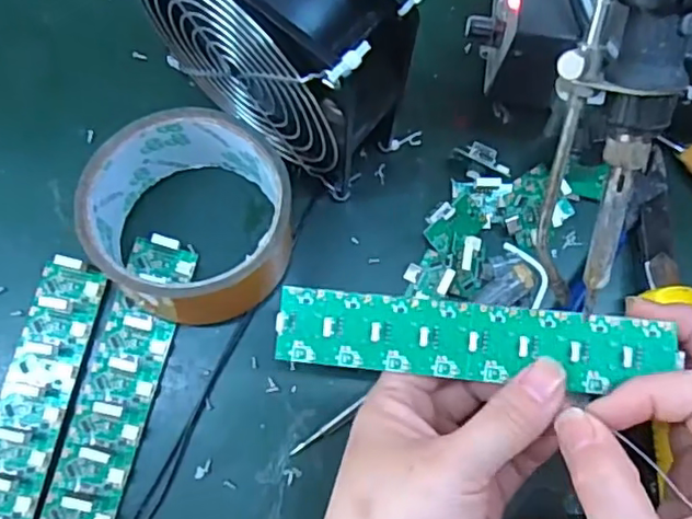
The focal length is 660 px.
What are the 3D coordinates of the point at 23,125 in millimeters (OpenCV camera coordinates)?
(-163, -68, 343)

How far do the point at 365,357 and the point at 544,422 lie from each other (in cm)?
7.4

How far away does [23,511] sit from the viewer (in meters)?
0.297

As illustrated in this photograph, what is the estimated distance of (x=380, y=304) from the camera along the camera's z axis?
10.73 inches

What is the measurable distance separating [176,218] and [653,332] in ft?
0.744

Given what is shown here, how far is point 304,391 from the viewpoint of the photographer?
12.44 inches

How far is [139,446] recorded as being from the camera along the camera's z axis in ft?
1.015

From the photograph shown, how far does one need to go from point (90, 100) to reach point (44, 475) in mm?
185

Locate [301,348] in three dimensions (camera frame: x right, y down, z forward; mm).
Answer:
(-18, 37, 275)

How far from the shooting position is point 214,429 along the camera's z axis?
0.313 meters

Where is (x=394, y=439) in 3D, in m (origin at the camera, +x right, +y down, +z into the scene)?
(0.018, 0.066, 0.244)

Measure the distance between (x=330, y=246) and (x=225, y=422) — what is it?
9.8 centimetres

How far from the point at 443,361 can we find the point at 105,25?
251mm

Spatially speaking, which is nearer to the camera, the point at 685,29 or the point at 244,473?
the point at 685,29

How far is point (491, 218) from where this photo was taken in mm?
334

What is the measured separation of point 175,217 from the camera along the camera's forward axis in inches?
13.33

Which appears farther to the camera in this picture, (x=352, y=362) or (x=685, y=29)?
(x=352, y=362)

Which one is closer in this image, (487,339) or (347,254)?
(487,339)

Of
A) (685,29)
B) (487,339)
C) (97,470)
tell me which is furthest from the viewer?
(97,470)

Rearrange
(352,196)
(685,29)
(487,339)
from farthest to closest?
(352,196), (487,339), (685,29)

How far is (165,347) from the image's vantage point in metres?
0.319

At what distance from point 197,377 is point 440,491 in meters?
0.142

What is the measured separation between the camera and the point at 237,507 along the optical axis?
0.305 m
